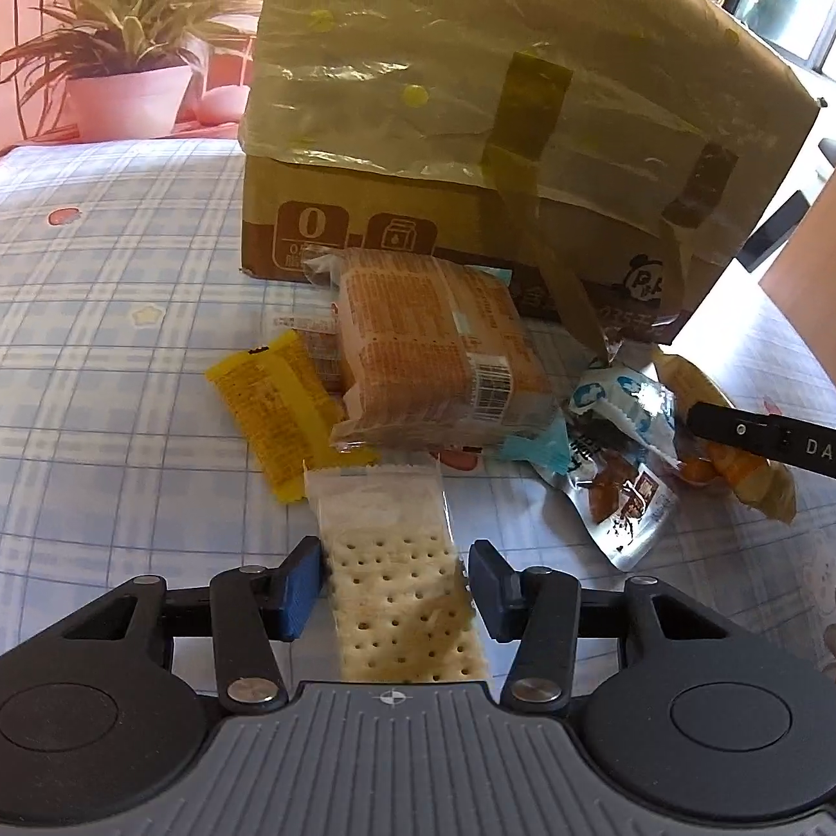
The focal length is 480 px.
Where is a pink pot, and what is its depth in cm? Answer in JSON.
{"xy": [127, 97], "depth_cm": 35.2}
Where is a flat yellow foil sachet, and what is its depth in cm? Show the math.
Position in the image: (281, 412)
Edge pixels: (245, 439), (328, 392)
Size in the image = √((328 − 245)² + (439 − 392)²) = 95 px
Physical size ≈ 3.7 cm
Depth = focal length × physical size / size in the image = 480 × 3.7 / 95 = 18.7 cm
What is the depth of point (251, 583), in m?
0.095
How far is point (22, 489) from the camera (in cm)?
14.8
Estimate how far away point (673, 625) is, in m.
0.077
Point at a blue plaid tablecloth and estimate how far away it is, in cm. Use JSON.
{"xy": [49, 361], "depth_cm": 18.4}
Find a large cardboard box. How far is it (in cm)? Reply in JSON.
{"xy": [467, 213], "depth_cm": 21.4}
